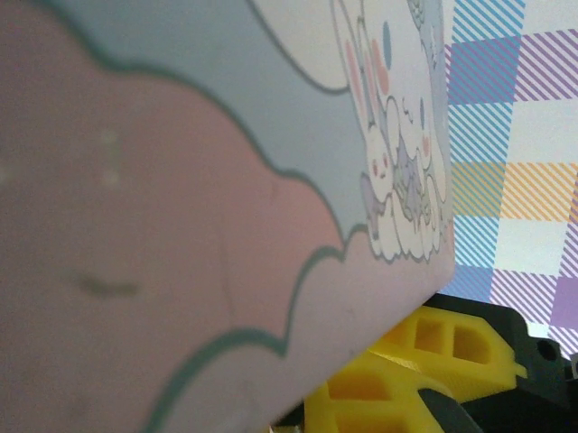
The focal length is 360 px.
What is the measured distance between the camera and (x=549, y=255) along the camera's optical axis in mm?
542

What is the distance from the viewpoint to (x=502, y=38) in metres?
0.495

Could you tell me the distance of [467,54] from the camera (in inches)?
20.38

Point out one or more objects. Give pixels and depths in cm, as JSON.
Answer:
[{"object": "plaid wall", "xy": [510, 180], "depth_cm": 53.8}]

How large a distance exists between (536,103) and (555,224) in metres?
0.182

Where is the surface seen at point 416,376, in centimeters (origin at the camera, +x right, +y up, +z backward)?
(2.5, -3.0, -6.6)

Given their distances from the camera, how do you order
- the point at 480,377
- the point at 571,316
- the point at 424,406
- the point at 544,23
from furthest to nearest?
the point at 571,316, the point at 544,23, the point at 480,377, the point at 424,406

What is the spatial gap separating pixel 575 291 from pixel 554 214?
5.04 inches

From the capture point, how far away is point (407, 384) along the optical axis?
0.210 feet

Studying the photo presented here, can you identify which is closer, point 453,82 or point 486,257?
point 453,82

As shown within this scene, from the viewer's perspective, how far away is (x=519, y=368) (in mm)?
100

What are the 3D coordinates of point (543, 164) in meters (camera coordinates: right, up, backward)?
(0.380, 0.078, -0.514)

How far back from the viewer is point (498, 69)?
0.506 meters

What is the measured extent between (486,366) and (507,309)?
0.077 ft

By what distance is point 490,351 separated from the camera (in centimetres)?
10.2

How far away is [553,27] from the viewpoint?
469 millimetres

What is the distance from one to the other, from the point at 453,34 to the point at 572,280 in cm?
41.4

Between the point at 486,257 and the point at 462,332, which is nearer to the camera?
the point at 462,332
